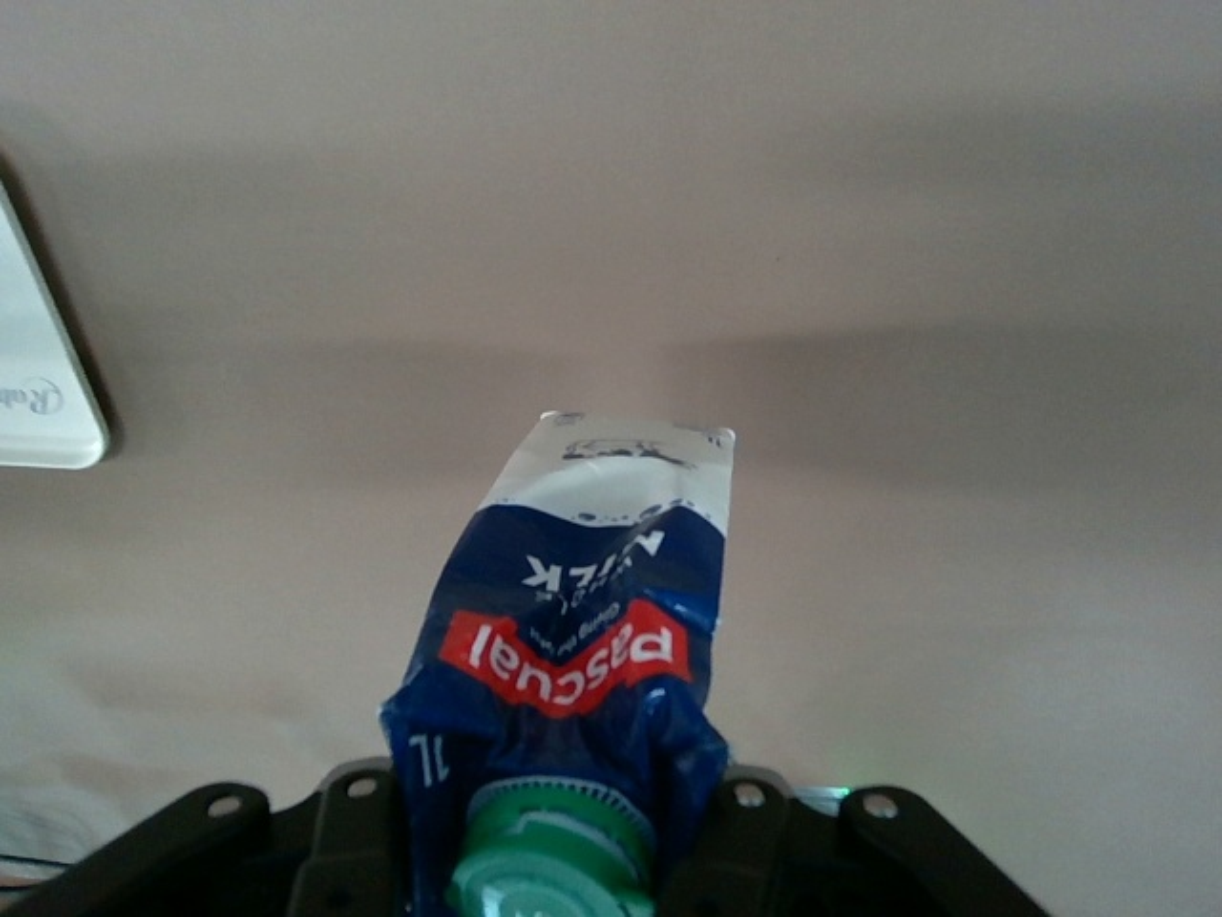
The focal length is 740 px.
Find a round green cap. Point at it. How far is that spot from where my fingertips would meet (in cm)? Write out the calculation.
Where the fingertips would meet: at (567, 730), depth ≈ 16.4 cm
Round green cap: at (550, 860), depth ≈ 9.5 cm
Forward = object depth − fingertip depth = 9.5 − 16.4 = -6.9 cm
Right of the fingertips ≈ 0.2 cm
Down from the fingertips ≈ -0.8 cm
Distance = √(forward² + right² + down²) = √((-6.9)² + 0.2² + (-0.8)²) = 6.9 cm
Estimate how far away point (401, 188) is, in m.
0.388
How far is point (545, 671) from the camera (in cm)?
11.9
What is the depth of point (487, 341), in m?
0.431
